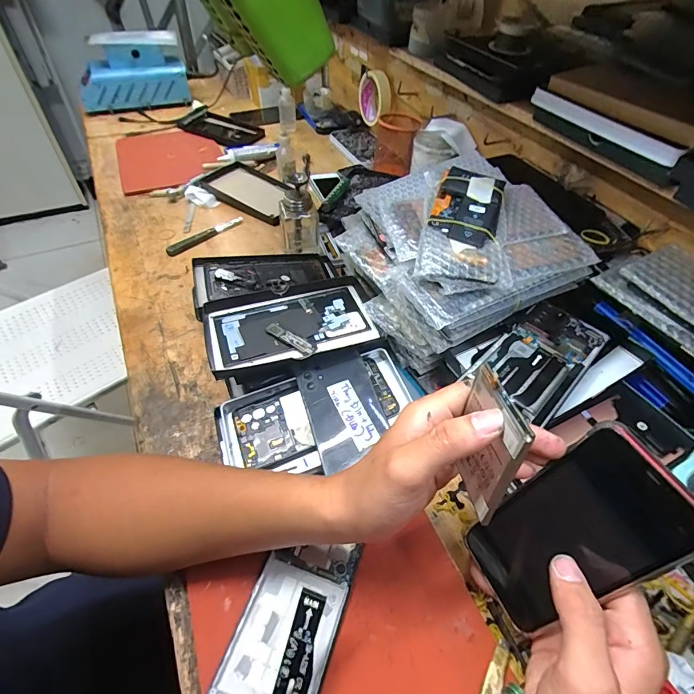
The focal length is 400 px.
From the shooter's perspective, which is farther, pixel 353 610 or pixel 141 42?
pixel 141 42

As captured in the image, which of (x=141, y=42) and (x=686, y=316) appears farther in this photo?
(x=141, y=42)

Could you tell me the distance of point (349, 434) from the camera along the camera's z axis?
369 millimetres

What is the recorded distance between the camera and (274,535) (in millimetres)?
271

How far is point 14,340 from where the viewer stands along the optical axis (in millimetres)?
812

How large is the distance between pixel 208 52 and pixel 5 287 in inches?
44.91

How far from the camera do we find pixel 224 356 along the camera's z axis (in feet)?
1.335

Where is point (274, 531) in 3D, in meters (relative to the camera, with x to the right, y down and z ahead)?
(-0.049, 0.125, 0.269)

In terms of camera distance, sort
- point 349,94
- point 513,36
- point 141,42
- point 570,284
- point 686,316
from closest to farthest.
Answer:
point 686,316 → point 570,284 → point 513,36 → point 141,42 → point 349,94

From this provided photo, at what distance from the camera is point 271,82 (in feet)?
2.971

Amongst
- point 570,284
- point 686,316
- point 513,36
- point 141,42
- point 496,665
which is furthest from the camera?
point 141,42

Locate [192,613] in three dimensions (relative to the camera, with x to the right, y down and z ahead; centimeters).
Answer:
(-11.8, 20.2, 30.1)

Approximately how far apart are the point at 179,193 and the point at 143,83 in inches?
15.05

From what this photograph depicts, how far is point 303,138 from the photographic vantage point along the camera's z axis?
88.2cm

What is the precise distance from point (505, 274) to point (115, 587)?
54.9cm

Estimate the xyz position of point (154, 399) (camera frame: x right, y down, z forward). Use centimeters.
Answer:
(-20.6, 5.6, 42.1)

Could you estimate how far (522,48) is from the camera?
483 mm

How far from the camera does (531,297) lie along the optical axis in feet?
1.285

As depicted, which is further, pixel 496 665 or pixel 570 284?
pixel 570 284

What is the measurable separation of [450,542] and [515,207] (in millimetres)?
336

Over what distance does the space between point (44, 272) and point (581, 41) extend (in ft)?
5.877

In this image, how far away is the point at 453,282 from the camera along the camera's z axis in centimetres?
35.1

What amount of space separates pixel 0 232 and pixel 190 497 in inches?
73.26
